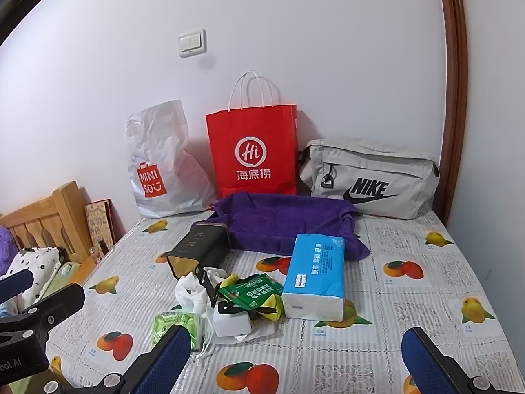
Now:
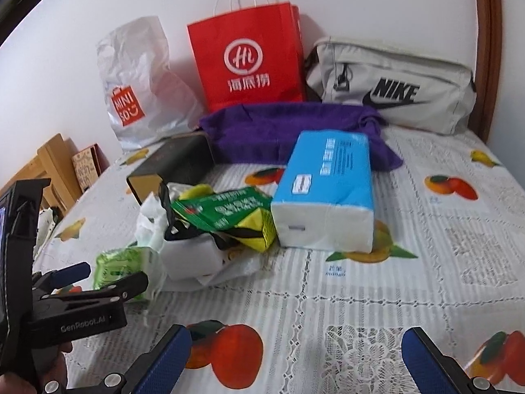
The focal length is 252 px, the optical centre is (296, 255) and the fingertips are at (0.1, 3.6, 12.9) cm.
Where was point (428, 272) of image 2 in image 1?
[378, 332]
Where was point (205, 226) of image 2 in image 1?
[244, 306]
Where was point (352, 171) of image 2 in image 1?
[331, 271]
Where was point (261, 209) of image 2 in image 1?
[274, 294]
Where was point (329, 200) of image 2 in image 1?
[317, 292]
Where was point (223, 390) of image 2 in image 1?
out of view
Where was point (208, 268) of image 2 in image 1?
[243, 331]
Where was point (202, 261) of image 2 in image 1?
[240, 327]
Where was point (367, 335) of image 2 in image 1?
[339, 369]
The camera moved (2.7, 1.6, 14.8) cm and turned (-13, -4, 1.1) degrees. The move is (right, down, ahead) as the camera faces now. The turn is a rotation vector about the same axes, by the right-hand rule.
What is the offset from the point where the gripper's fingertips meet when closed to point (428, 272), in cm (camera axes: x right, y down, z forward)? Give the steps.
Same point in image 1: (378, 332)
Lens distortion: too large to triangulate
Depth by eye ≈ 20.9 cm
Right of the camera ≈ 12.1 cm
Down from the camera ≈ 1.5 cm
From the fingertips = (right, down, depth) - fingertips = (12.1, 1.5, 20.9) - (0.1, 3.6, 12.9) = (12.0, -2.1, 8.0) cm
Between the fingers? no
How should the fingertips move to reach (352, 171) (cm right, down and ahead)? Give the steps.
Same point in image 1: (331, 271)
Lens distortion: too large to triangulate
Depth by eye ≈ 22.2 cm
Right of the camera ≈ 5.3 cm
Down from the camera ≈ -7.9 cm
From the fingertips = (right, down, depth) - fingertips = (5.3, -7.9, 22.2) - (0.1, 3.6, 12.9) = (5.2, -11.5, 9.3) cm
Between the fingers? no
